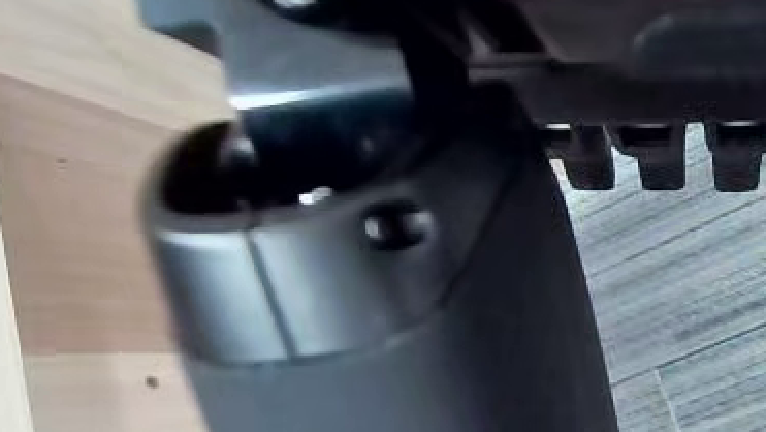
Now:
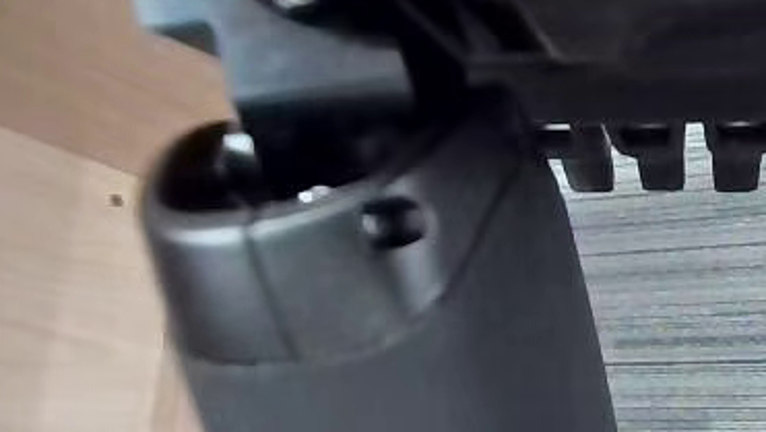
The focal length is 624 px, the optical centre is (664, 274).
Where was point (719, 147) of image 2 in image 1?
on the gripper
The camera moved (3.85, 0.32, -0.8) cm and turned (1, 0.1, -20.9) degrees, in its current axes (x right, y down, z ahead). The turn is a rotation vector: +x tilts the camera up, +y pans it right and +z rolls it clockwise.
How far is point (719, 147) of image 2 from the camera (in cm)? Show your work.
Match in image 1: it moves with the camera, so can't triangulate
Estimated depth ≈ 9.5 cm
